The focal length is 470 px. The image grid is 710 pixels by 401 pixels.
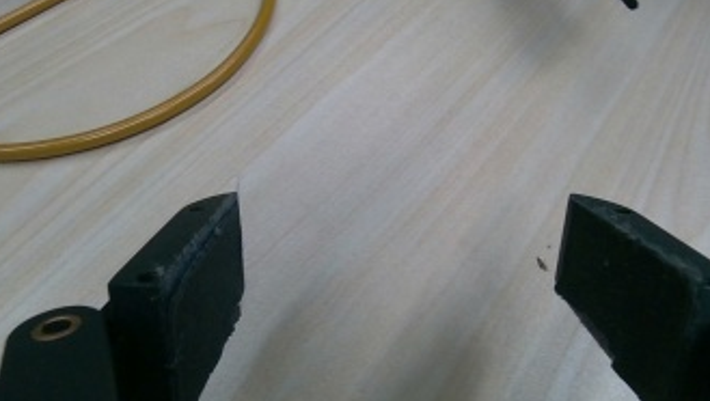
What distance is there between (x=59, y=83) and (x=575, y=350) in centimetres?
18.2

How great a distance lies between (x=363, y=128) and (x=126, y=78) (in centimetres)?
8.4

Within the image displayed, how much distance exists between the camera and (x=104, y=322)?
6.5 cm

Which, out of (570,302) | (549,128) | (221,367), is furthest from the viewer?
(549,128)

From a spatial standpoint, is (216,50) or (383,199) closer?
(383,199)

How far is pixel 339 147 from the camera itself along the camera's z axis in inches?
6.00

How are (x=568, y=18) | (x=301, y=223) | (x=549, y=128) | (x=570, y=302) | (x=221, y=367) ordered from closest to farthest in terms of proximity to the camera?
(x=570, y=302), (x=221, y=367), (x=301, y=223), (x=549, y=128), (x=568, y=18)

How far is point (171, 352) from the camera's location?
0.067 m

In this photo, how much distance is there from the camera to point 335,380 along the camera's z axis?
0.117m

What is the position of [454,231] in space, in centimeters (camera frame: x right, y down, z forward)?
(3.0, 0.9, 13.9)

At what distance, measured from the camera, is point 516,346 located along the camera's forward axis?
0.124m

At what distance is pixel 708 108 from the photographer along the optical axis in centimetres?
16.9

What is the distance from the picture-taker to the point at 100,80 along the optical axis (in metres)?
0.161

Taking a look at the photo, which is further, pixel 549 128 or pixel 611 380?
pixel 549 128

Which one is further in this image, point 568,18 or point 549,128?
point 568,18

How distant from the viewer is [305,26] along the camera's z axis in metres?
0.180

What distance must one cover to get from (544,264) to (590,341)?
24 millimetres

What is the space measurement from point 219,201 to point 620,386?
0.110m

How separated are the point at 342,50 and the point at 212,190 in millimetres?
73

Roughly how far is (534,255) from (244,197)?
0.087 metres

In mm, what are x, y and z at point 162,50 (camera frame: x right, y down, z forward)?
(-70, -55, 170)

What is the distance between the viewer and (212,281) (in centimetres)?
8.1

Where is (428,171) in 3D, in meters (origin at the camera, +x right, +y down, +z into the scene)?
(0.023, -0.009, 0.150)
